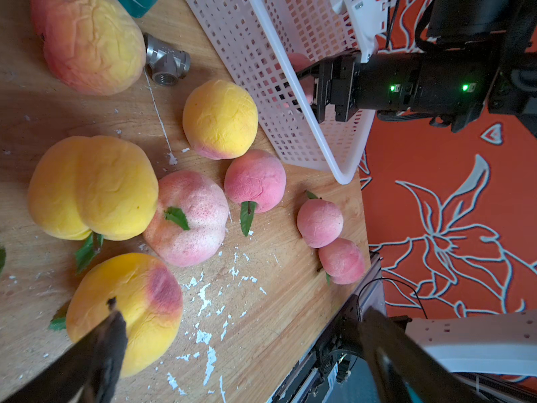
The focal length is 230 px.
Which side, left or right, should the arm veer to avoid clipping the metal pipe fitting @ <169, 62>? right
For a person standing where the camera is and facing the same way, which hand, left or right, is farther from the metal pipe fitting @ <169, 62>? right
